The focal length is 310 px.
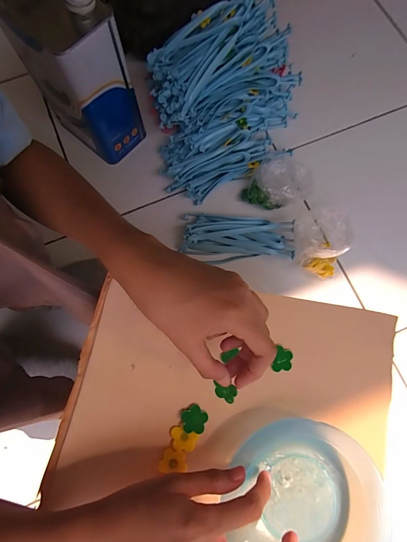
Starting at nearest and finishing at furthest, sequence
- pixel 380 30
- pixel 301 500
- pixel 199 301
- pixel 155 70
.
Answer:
pixel 199 301
pixel 301 500
pixel 155 70
pixel 380 30

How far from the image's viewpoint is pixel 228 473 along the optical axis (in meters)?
0.24

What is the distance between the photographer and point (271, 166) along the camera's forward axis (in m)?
0.55

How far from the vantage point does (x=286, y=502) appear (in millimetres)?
261

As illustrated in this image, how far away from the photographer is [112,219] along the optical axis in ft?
0.81

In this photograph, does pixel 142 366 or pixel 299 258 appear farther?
pixel 299 258

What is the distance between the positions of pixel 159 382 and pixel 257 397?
0.09 meters

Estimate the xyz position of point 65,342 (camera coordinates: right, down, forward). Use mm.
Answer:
(-233, 121, 525)

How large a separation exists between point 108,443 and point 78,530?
6.7 cm

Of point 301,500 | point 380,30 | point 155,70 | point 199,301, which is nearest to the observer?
point 199,301

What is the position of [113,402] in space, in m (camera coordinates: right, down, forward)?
(-0.081, 0.120, 0.281)

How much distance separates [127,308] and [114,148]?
0.39 m

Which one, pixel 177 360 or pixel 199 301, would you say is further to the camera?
pixel 177 360

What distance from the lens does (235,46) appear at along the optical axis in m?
0.50

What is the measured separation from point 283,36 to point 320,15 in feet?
1.40

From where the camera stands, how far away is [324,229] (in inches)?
21.81

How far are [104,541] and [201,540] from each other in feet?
0.21

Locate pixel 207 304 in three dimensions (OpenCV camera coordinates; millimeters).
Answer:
(2, 23, 212)

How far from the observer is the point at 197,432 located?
27.3 cm

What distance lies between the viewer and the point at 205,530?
0.20 meters

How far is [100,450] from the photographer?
26.9 cm

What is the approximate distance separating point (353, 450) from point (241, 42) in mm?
569
